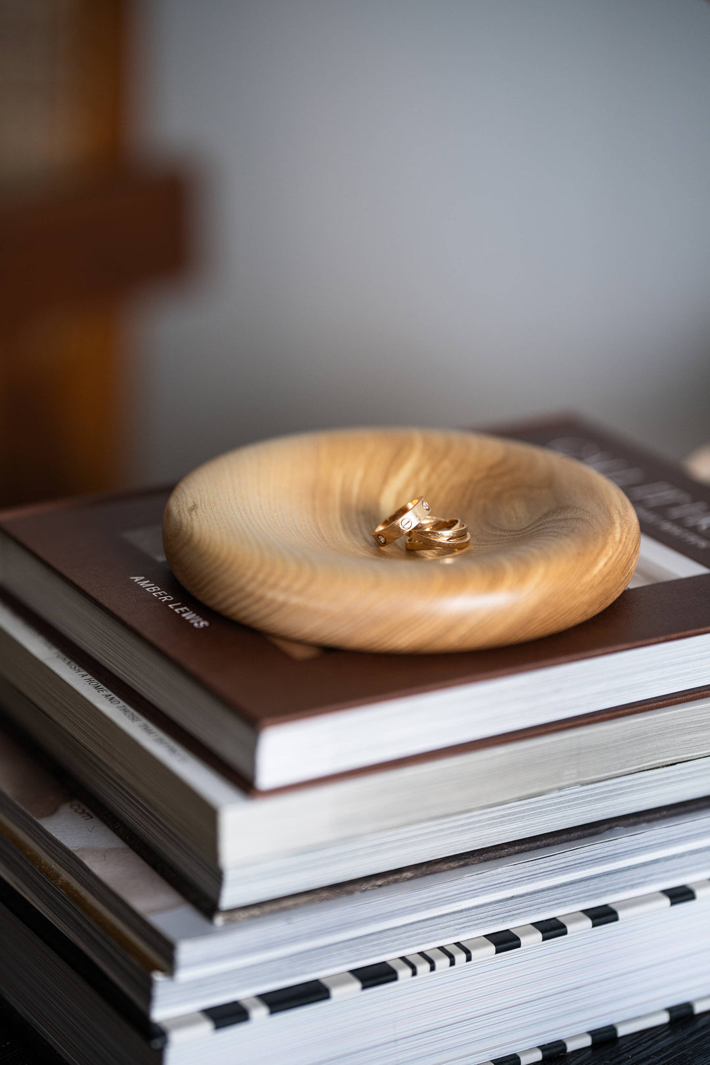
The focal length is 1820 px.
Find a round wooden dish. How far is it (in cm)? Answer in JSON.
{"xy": [393, 594], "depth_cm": 55.5}
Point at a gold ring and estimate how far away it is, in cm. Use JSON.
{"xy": [438, 547], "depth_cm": 61.9}
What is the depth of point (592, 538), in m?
0.590
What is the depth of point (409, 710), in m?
0.550
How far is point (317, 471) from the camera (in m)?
0.672
